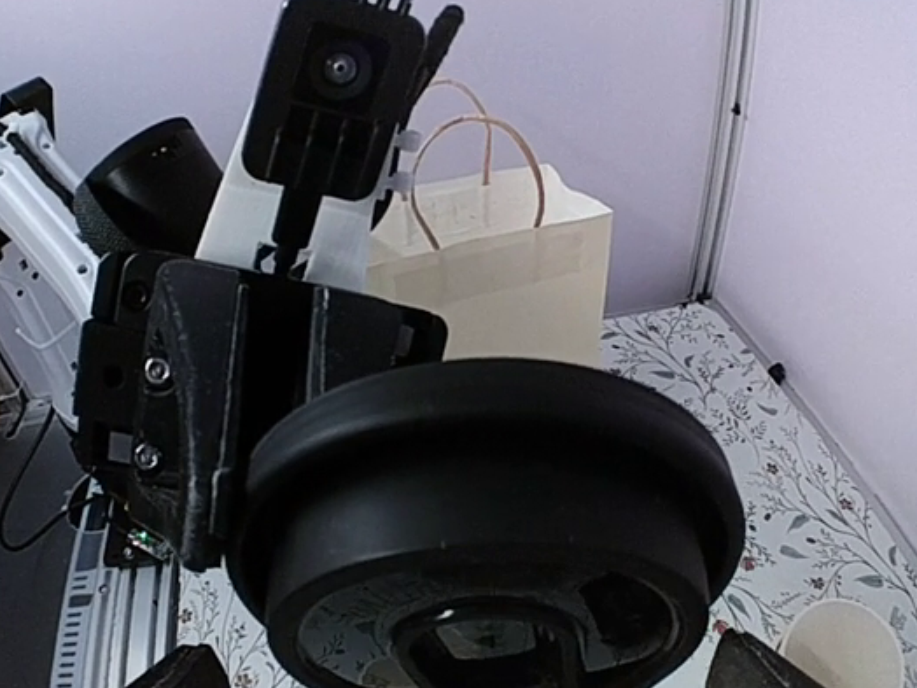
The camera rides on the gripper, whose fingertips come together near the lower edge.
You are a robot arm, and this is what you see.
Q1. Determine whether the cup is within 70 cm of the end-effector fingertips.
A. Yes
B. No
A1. A

